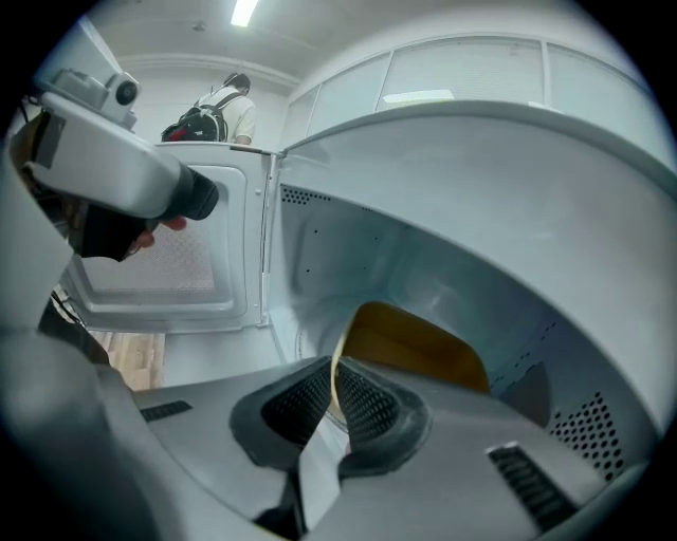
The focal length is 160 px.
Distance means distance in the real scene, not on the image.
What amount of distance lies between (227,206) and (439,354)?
0.28 meters

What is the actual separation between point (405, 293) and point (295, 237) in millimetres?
254

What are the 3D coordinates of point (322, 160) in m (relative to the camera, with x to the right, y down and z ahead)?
(-0.009, -0.062, 0.074)

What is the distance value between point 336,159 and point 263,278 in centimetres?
17.5

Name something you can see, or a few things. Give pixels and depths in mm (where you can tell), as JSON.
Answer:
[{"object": "thin tan container", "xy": [412, 354], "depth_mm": 157}, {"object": "microwave", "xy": [455, 200]}]

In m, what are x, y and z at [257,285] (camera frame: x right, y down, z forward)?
(-0.108, 0.013, 0.199)

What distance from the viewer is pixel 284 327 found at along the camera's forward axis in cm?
21.0

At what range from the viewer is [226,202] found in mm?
137

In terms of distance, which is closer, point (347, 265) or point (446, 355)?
point (446, 355)

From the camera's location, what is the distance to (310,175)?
8.7 centimetres

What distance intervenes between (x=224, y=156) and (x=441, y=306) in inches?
14.90

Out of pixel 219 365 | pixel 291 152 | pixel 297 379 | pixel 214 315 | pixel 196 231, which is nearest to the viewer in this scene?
pixel 297 379

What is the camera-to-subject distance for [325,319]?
9.41 inches

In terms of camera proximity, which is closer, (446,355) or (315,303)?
(446,355)

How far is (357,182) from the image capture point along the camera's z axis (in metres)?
0.06

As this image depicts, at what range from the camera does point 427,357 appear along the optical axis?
0.16 m

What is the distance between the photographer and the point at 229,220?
0.14 meters

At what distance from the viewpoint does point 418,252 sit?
0.996 feet
